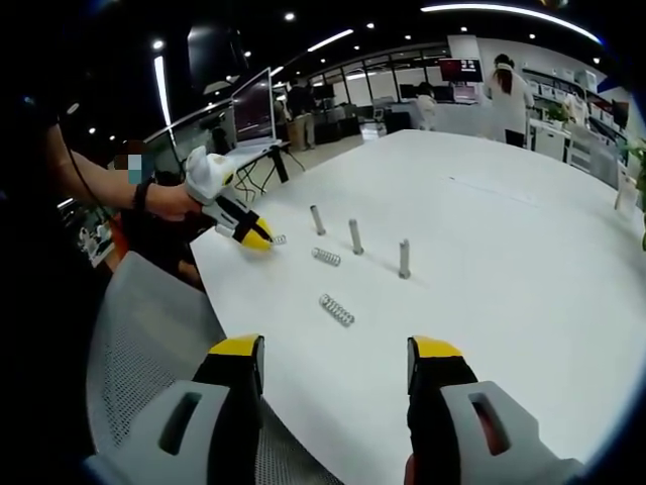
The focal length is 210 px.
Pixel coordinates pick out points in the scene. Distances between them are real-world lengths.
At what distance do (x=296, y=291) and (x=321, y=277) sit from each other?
0.140 feet

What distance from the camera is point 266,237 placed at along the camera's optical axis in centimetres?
36.0

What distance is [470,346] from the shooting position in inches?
6.84

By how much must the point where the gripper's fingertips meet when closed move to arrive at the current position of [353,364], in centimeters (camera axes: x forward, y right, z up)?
(7.4, 2.0, -6.1)

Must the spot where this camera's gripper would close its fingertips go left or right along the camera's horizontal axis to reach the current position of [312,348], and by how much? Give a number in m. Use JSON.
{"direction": "left", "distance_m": 0.025}

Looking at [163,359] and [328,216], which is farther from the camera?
[328,216]

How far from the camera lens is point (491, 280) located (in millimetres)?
225

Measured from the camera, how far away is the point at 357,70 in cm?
405.3

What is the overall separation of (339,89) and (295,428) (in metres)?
6.042

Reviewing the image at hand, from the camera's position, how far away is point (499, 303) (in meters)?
0.196

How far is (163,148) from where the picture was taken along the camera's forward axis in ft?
12.777

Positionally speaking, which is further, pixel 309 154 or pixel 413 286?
pixel 309 154

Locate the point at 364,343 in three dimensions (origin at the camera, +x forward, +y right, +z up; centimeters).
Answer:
(21.6, 3.7, -10.5)

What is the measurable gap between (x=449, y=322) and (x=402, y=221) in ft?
0.695

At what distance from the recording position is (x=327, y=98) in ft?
14.024

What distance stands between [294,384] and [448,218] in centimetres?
35.6

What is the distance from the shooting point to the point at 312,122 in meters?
4.296

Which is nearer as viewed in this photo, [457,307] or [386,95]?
[457,307]

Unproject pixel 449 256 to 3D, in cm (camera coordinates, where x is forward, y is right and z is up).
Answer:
(27.9, 17.4, -1.3)

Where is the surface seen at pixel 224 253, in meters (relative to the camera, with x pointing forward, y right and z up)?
(0.437, -0.237, -0.014)

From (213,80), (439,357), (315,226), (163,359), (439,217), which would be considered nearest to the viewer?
(439,357)

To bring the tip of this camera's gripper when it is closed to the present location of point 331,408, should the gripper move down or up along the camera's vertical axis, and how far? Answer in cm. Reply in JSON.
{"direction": "down", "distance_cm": 9.6}

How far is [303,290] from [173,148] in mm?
6284

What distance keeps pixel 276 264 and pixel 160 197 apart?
23.8 centimetres

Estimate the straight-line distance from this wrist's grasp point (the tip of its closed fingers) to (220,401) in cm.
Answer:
8.7

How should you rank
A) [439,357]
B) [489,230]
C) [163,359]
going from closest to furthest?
[439,357] < [163,359] < [489,230]

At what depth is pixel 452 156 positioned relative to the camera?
589mm
